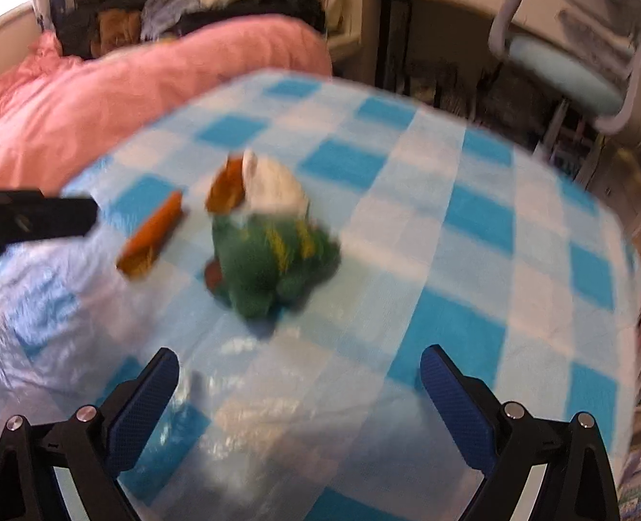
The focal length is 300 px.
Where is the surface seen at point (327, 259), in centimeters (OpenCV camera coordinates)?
(0.4, 0.0, 14.9)

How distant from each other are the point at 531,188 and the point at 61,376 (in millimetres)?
377

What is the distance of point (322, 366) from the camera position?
0.13 meters

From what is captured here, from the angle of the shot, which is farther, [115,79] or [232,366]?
[115,79]

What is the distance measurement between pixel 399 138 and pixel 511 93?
1157 mm

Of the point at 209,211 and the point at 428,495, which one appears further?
the point at 209,211

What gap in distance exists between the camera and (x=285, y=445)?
105 millimetres

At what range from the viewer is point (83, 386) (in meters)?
0.11

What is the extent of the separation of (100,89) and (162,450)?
1.301ft

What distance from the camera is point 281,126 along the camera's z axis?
0.25 metres

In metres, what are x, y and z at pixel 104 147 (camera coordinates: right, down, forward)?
(-0.220, -0.121, 0.231)

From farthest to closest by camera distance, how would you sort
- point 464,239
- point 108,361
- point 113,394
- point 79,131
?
point 79,131, point 464,239, point 108,361, point 113,394

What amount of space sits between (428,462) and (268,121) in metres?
0.29

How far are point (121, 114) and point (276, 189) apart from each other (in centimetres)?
24.4

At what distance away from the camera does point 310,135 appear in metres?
0.24

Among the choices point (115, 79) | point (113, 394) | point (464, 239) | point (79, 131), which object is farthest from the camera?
point (115, 79)

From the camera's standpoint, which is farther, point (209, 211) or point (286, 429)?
point (209, 211)

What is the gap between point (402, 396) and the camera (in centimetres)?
11.9

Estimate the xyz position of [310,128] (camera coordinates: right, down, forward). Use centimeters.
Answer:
(-0.7, -12.0, 25.0)

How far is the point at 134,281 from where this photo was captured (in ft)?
0.48

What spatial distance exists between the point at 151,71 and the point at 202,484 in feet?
1.43

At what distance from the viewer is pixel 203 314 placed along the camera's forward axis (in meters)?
0.14

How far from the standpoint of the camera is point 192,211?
7.22 inches
